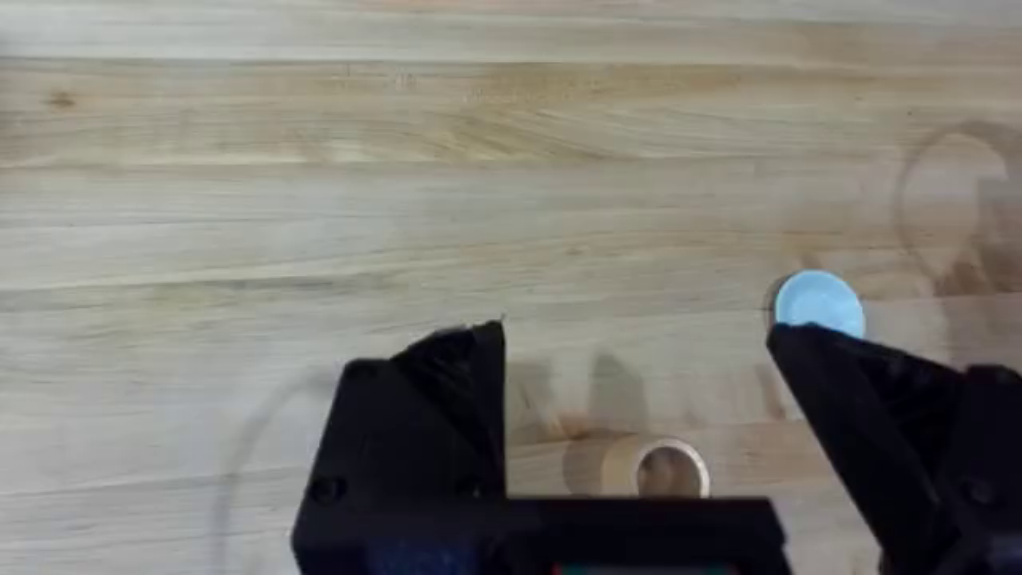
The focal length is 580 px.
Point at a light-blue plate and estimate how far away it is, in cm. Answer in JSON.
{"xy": [818, 301], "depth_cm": 48.7}
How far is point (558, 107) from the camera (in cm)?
50.0
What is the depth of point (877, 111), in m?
0.546
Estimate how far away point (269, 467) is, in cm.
40.5
